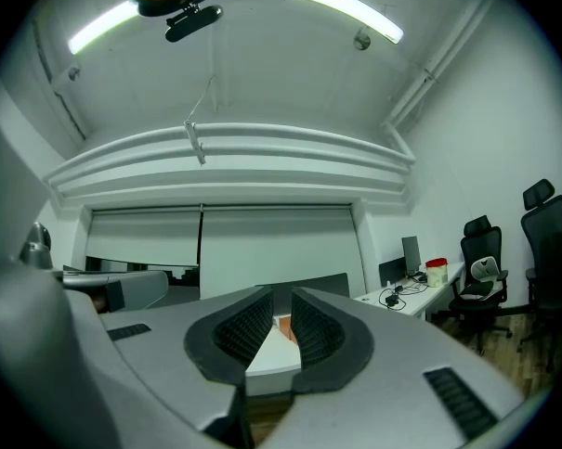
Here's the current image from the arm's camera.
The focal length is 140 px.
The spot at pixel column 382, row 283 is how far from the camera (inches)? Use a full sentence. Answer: Seen from the camera, the spot at pixel column 382, row 283 lies at a depth of 48.8 in.
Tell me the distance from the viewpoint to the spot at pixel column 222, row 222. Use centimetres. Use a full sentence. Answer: From the lens, the spot at pixel column 222, row 222 is about 140.8 cm away.
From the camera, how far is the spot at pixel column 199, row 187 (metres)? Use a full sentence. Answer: Measured from the camera, the spot at pixel column 199, row 187 is 1.250 m away.
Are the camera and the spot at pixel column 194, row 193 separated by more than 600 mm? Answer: yep
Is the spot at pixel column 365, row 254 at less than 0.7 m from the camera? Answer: nope
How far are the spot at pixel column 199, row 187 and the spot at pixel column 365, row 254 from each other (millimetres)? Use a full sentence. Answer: A straight line from the spot at pixel column 199, row 187 to the spot at pixel column 365, row 254 would be 1952 mm long.
